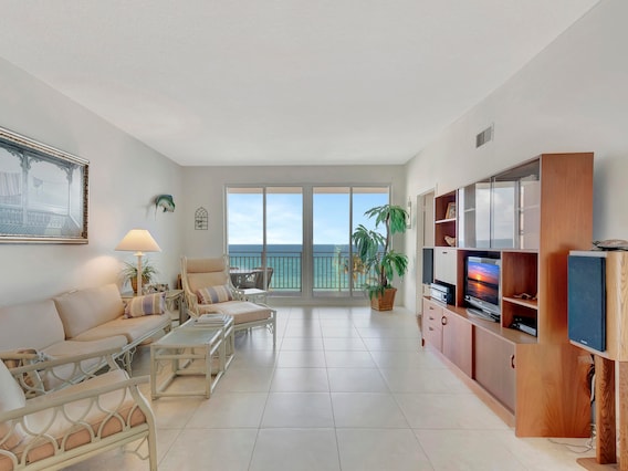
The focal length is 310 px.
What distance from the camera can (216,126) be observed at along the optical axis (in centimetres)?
396

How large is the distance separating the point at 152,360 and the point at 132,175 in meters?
2.88

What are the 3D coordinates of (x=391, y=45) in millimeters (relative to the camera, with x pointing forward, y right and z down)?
(2288, 573, -1401)

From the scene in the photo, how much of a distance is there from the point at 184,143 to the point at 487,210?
13.8ft

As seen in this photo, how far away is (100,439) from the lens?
1.52 metres

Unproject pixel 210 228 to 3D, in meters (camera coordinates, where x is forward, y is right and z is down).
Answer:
(6.17, -2.08, -0.15)

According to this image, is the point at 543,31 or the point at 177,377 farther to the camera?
the point at 177,377

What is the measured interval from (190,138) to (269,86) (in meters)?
2.07

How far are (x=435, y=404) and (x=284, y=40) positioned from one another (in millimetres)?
3026

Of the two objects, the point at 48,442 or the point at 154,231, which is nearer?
the point at 48,442

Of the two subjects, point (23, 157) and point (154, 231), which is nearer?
point (23, 157)

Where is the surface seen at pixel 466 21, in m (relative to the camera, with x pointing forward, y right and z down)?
(2.04, 0.99, -1.40)

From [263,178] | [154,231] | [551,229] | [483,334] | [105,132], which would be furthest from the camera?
[263,178]

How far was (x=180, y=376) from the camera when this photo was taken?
3.00 m

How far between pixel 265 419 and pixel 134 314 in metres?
2.09

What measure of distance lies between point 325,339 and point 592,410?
8.51 feet

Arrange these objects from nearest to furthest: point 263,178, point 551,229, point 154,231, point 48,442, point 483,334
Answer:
point 48,442 → point 551,229 → point 483,334 → point 154,231 → point 263,178

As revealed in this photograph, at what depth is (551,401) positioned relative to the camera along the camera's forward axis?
2.08 metres

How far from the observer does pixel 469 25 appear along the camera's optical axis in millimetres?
2083

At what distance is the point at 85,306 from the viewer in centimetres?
301

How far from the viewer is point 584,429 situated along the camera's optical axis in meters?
2.07

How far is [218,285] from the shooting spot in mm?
4475

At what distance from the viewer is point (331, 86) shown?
291 cm
